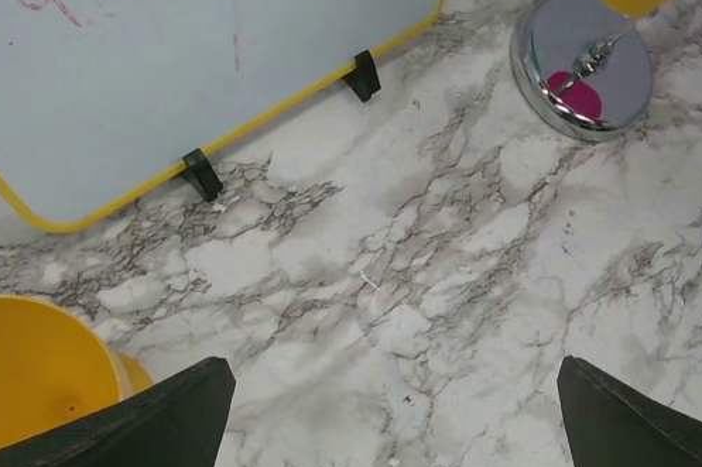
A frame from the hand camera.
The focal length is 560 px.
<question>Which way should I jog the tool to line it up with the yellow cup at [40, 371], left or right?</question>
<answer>My answer: left.</answer>
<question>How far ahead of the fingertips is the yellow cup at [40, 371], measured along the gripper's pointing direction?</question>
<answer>7 centimeters.</answer>
